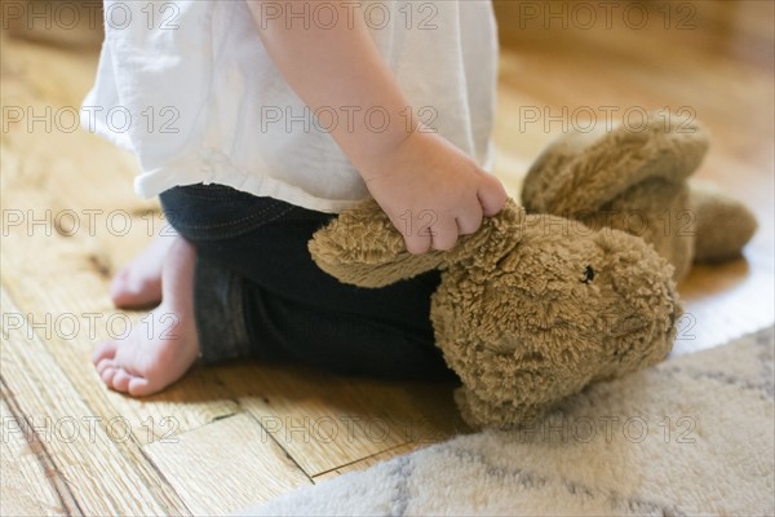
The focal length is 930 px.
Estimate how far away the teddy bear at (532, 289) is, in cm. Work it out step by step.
Opposite edges: (338, 281), (695, 121)
Physical size: about 28.2 cm
Apparent size = sqrt((695 - 338)^2 + (281 - 121)^2) = 391 px
Depth = focal length * physical size / apparent size = 930 * 28.2 / 391 = 67.1 cm
